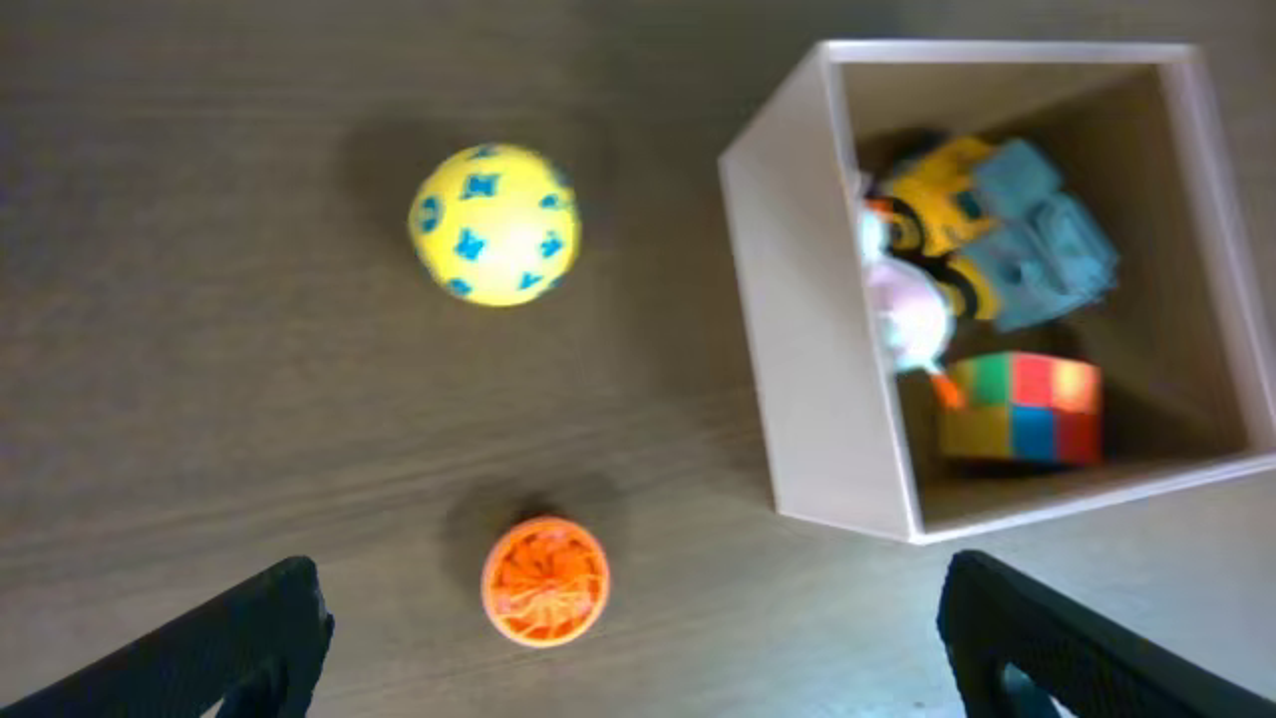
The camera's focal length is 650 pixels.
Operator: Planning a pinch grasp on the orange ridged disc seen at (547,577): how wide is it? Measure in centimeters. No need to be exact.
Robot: ~5 cm
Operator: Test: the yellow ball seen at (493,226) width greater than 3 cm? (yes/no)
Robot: yes
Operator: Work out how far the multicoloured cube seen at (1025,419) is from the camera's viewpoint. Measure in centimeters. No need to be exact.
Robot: ~30 cm
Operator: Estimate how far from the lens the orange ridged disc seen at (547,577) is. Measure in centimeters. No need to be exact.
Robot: ~26 cm
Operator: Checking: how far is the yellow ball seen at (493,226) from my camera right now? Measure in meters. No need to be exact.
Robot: ~0.24 m
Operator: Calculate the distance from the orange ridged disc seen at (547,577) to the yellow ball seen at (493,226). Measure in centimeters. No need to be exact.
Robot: ~14 cm
